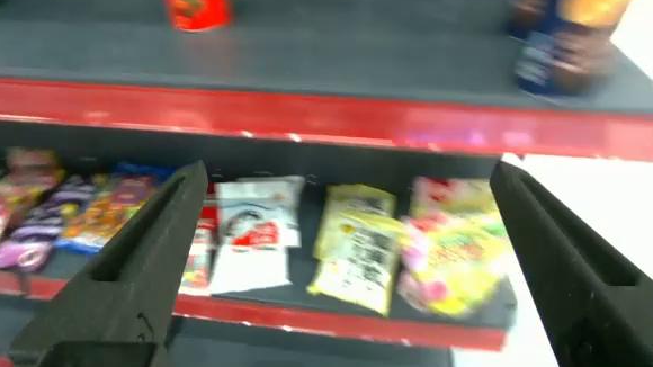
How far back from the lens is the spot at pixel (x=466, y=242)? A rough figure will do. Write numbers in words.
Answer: Fifty-four centimetres
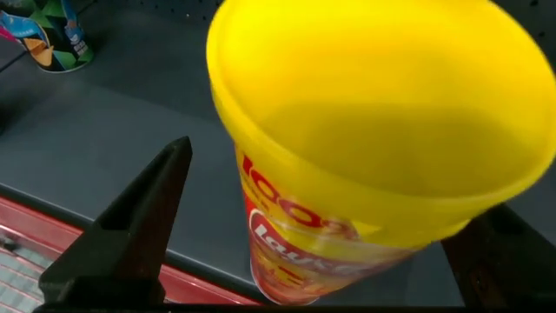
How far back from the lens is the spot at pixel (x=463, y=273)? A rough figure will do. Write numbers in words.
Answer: Nine centimetres
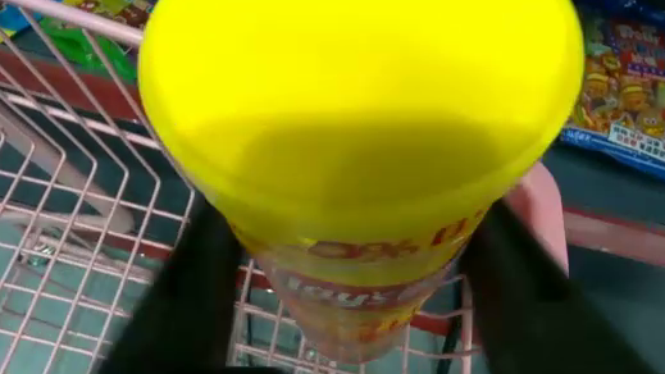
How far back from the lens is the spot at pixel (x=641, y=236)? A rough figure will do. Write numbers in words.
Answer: Forty-two centimetres
